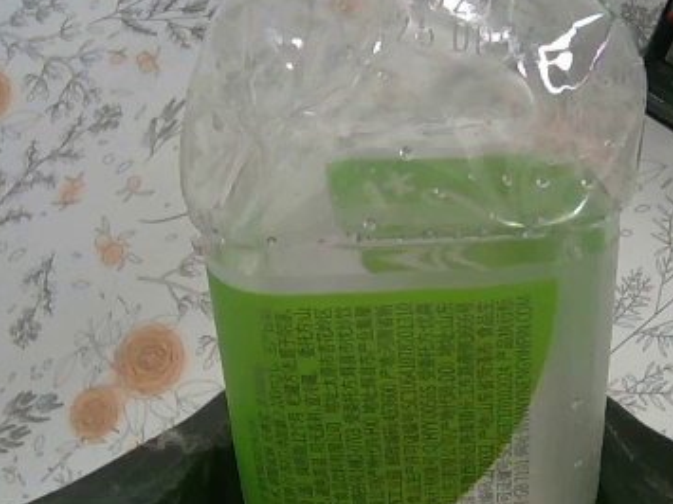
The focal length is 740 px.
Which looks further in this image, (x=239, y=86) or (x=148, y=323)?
(x=148, y=323)

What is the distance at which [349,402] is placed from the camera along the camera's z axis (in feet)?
0.274

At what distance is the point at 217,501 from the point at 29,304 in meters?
0.380

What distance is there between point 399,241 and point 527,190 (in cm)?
1.4

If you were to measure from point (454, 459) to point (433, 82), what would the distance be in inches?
1.69

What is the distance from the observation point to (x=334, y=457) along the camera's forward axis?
87 mm

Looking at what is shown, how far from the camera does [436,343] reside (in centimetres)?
8.0

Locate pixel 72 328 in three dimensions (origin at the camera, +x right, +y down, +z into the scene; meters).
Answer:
(-0.146, 0.043, 0.430)

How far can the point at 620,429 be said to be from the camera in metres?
0.102

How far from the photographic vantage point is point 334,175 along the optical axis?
0.256 feet

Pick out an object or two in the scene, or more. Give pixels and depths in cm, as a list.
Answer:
- held bottle (406, 114): 7.8 cm

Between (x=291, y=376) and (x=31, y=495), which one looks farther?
(x=31, y=495)

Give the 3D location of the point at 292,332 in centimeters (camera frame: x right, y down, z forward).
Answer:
(-0.5, 0.9, 8.2)

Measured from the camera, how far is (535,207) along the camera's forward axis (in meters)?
0.076

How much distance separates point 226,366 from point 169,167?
1.190 feet

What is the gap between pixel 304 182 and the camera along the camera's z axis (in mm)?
79

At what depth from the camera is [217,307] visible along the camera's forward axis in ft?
0.296
